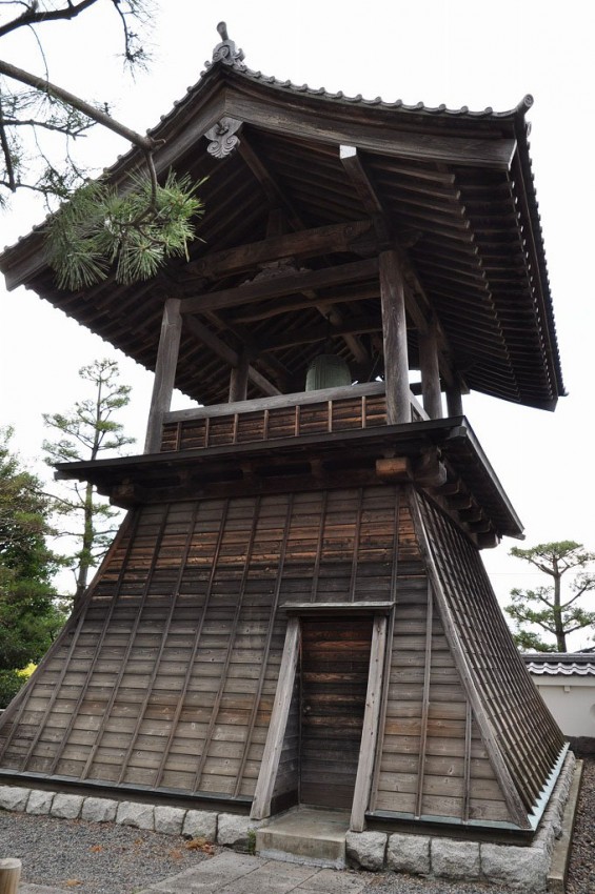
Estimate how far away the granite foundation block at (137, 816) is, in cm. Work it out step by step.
Edge pixels: (116, 813), (154, 819)
Real size ≈ 35.0 cm
Size in the image = √((154 − 116)² + (819 − 813)²) = 38 px
Focal length ≈ 640 px
Depth = focal length × real size ÷ size in the image = 640 × 35.0 ÷ 38 = 589.5 cm
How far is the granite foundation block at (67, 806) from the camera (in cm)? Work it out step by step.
Edge pixels: (51, 806), (82, 806)
Real size ≈ 29.5 cm
Size in the image = 82 − 51 = 31 px
Depth = focal length × real size ÷ size in the image = 640 × 29.5 ÷ 31 = 609.0 cm
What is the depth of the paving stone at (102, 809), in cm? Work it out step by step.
Edge pixels: (82, 809), (117, 809)
Real size ≈ 33.1 cm
Size in the image = 117 − 82 = 35 px
Depth = focal length × real size ÷ size in the image = 640 × 33.1 ÷ 35 = 605.3 cm
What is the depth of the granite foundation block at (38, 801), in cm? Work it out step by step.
Edge pixels: (26, 804), (51, 803)
Real size ≈ 24.8 cm
Size in the image = √((51 − 26)² + (804 − 803)²) = 25 px
Depth = focal length × real size ÷ size in the image = 640 × 24.8 ÷ 25 = 634.9 cm
